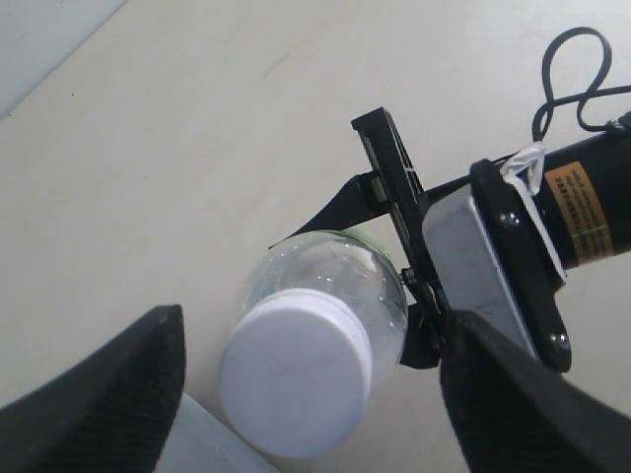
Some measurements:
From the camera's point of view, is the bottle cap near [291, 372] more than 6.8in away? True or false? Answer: False.
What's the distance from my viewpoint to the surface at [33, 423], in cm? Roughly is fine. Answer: 7cm.
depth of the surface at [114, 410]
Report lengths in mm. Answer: 82mm.
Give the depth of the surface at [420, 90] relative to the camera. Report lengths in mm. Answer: 391mm.
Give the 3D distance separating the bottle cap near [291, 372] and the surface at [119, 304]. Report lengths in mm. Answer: 260mm.
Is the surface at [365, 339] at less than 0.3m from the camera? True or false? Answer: True.
